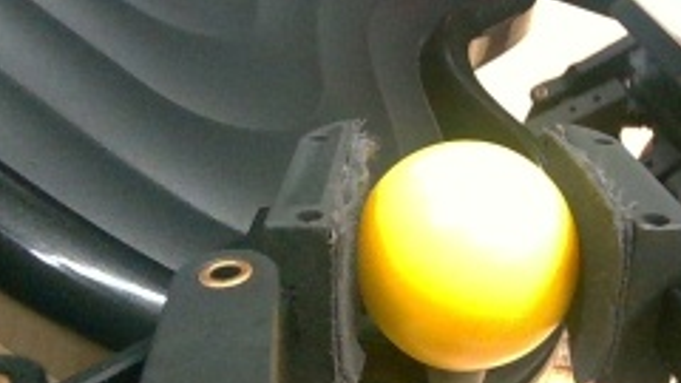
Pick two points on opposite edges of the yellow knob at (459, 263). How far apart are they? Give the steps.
Actual size ≈ 3.3 cm
Edges: (379, 328), (554, 188)
Size in the image = √((554 - 379)² + (328 - 188)²) = 224 px
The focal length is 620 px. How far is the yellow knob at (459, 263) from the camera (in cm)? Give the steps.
Depth = focal length · actual size / size in the image = 620 · 3.3 / 224 = 9.1 cm
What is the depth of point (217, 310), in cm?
6.5
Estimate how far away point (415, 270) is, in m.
0.084
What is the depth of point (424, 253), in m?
0.085
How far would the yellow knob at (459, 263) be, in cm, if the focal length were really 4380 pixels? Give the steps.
Depth = focal length · actual size / size in the image = 4380 · 3.3 / 224 = 64.5 cm
